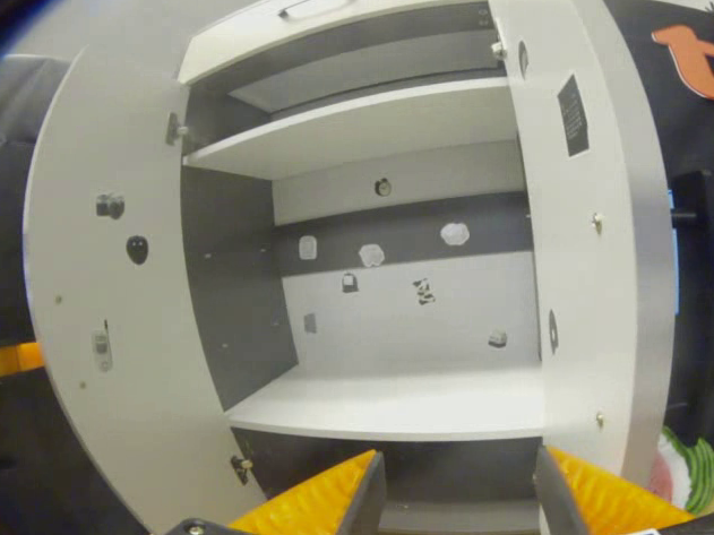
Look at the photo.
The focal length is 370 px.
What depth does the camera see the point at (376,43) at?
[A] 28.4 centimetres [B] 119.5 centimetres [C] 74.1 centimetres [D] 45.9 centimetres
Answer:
[D]
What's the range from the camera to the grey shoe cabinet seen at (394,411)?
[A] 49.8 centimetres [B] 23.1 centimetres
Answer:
[A]
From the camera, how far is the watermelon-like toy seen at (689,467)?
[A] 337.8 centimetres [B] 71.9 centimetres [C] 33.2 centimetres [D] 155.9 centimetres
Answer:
[C]
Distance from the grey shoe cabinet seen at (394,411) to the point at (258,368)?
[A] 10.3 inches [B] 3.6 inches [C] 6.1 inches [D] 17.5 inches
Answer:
[A]
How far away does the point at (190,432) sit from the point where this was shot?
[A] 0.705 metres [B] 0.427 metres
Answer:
[B]
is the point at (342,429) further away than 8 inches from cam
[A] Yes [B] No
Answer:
[A]
